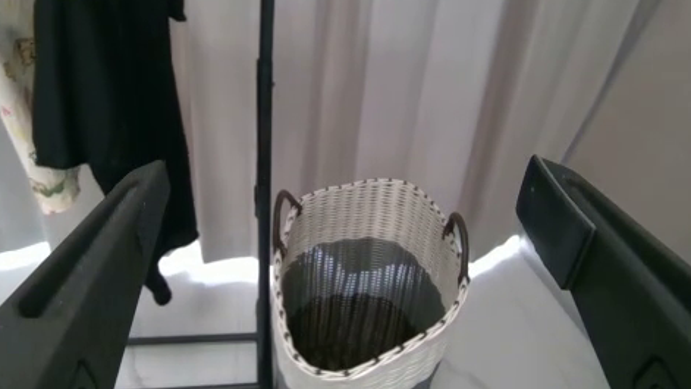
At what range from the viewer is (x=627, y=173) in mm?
1307

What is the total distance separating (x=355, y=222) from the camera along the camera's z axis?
1.06m

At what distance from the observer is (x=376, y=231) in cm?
109.4

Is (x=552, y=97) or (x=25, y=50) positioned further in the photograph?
(x=552, y=97)

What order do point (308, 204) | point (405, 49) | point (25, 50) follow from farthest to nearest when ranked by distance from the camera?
point (405, 49), point (308, 204), point (25, 50)

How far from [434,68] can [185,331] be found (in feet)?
3.05

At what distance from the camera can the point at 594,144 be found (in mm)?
1426

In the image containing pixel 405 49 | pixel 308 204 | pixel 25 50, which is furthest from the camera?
pixel 405 49

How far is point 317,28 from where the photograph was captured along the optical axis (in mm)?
1108

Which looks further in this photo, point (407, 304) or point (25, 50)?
point (407, 304)

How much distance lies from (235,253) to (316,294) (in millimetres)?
370

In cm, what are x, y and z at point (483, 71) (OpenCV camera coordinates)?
(36.5, -33.0, 128.0)

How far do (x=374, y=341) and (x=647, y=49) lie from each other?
1023 mm

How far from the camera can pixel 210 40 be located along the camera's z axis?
1025 mm

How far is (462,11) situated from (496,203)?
639 millimetres

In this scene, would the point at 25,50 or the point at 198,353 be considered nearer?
the point at 25,50

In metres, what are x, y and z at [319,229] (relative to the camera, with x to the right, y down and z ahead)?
(-0.059, 0.074, 1.006)

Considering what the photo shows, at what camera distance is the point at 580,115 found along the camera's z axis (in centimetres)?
146.8

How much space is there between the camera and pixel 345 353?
1.16 metres

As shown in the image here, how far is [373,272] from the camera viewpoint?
1136 millimetres

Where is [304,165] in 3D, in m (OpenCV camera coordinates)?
(-0.117, -0.082, 1.303)

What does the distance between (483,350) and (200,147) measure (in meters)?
0.89

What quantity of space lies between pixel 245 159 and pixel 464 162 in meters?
0.66
